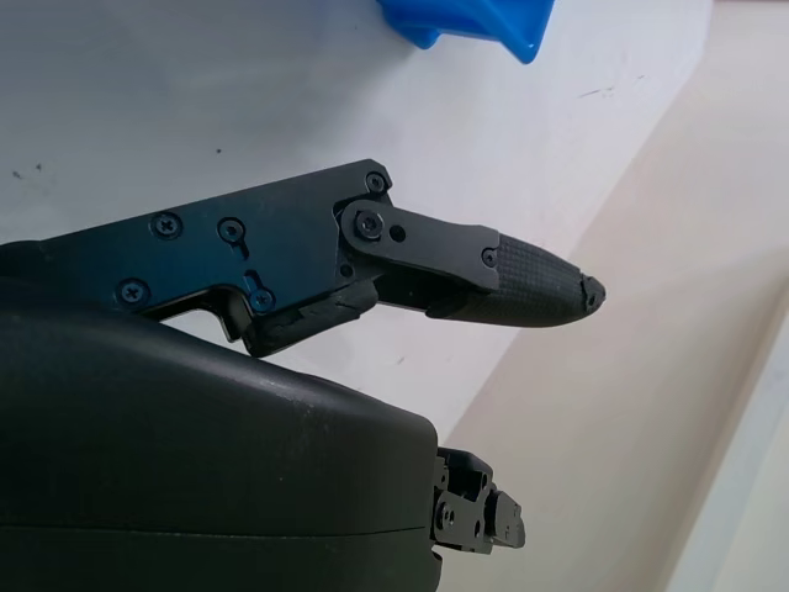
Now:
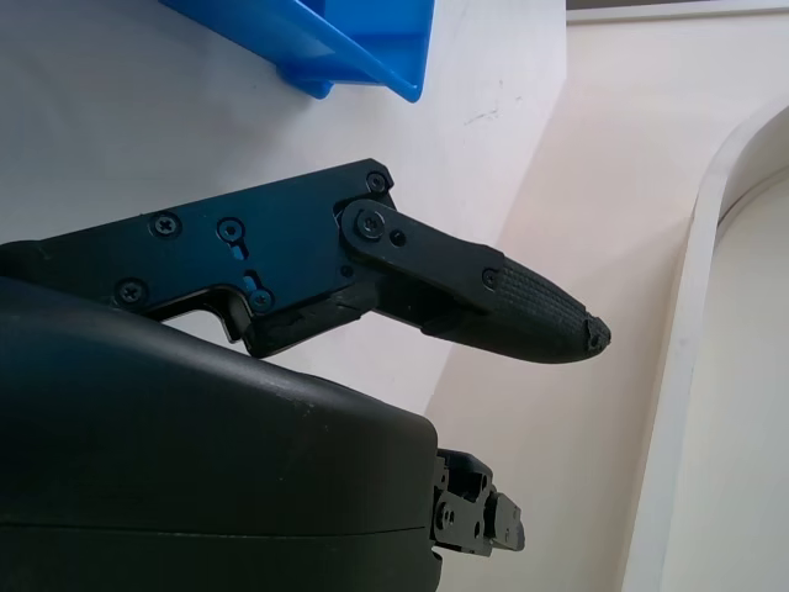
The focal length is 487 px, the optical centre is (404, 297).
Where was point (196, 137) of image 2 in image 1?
[288, 75]
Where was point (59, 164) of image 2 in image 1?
[146, 87]
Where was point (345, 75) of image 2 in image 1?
[456, 24]
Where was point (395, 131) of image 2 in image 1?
[499, 96]
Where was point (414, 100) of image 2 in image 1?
[528, 61]
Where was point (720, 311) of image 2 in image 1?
out of view
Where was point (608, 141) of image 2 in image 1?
[734, 137]
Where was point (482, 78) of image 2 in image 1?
[606, 48]
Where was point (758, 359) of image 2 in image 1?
out of view
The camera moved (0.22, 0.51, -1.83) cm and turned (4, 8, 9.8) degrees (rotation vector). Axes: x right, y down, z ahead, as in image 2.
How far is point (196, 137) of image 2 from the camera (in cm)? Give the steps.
Same point in image 1: (288, 75)
Lens distortion: small
With the camera's turn undone = (288, 75) rotated by (-4, -8, -9.8) degrees = (183, 134)
Parallax in x = 183 - 196 = -13 px
Pixels from centre = 183 - 404 = -221 px
Depth = (focal length * move right - pixels from centre * move ahead) / parallax = (487 * 0.22 - (-221) * (-1.83)) / (-13) = (107.14 - 404.43) / (-13) = -297.29 / (-13) = 22.9 cm
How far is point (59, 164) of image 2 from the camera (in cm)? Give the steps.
Same point in image 1: (146, 87)
Lens distortion: small
With the camera's turn undone = (146, 87) rotated by (-4, -8, -9.8) degrees = (27, 164)
Parallax in x = 27 - 59 = -32 px
Pixels from centre = 27 - 404 = -377 px
Depth = (focal length * move right - pixels from centre * move ahead) / parallax = (487 * 0.22 - (-377) * (-1.83)) / (-32) = (107.14 - 689.91) / (-32) = -582.77 / (-32) = 18.2 cm
